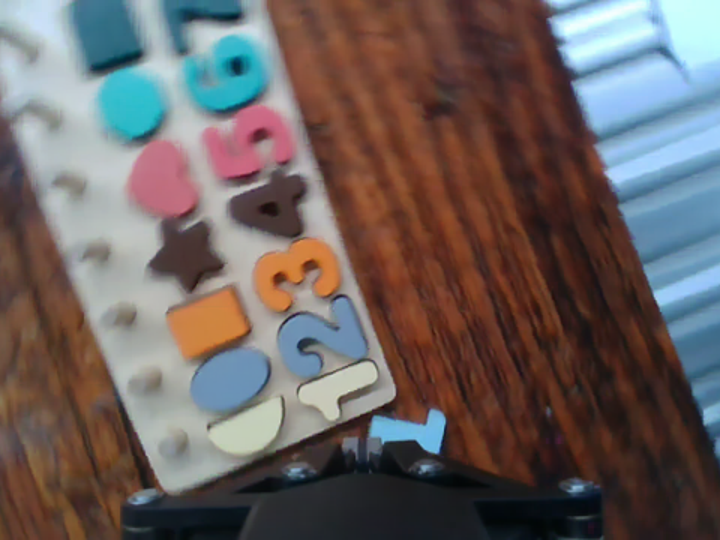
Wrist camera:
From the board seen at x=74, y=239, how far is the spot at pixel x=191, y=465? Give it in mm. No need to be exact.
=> 141
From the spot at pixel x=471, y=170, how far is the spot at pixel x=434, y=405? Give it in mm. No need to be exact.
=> 138
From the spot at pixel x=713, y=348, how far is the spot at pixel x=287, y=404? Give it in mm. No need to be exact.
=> 252
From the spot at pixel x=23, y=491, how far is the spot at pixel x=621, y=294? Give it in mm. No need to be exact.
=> 361
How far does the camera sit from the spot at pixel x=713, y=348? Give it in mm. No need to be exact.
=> 398
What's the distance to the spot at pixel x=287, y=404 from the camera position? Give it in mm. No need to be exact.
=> 385
